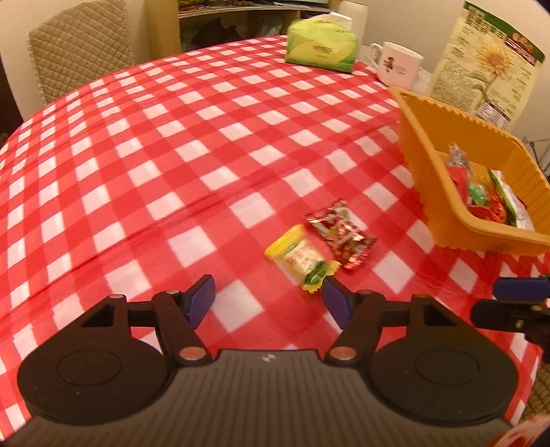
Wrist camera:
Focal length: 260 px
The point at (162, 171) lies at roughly 9.2 inches from the camera.
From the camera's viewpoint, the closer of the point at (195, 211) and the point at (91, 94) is the point at (195, 211).
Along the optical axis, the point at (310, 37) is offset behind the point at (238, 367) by 13.1 inches.
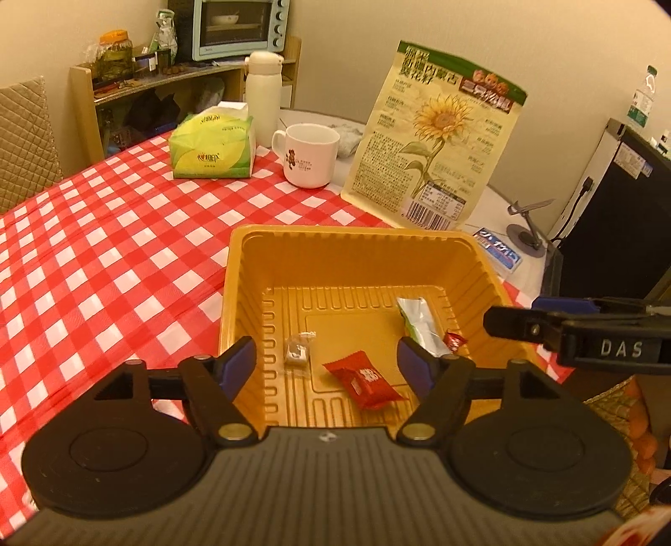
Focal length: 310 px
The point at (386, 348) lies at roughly 12.2 inches from the camera.
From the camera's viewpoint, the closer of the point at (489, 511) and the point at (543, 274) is the point at (489, 511).
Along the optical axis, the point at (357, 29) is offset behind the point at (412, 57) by 23.4 inches.
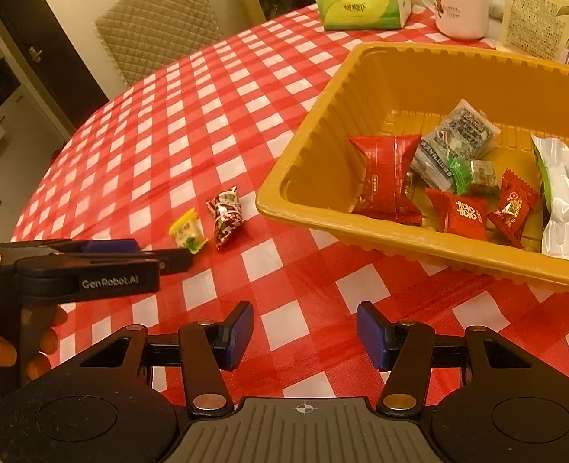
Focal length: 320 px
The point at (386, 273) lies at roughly 8.0 inches from the camera.
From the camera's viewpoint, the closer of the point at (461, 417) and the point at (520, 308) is the point at (461, 417).
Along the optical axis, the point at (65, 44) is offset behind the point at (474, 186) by 76.3 inches.
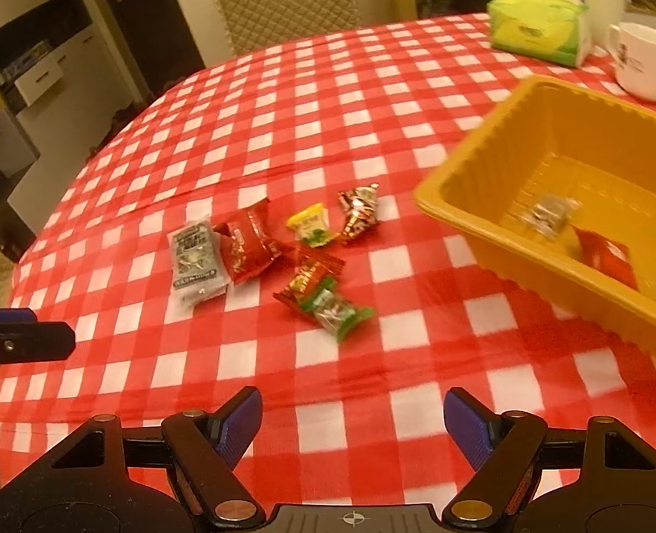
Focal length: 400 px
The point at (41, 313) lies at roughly 14.4 inches from the camera.
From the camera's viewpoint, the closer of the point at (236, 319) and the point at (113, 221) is the point at (236, 319).
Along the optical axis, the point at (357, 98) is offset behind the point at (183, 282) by 6.6 inches.
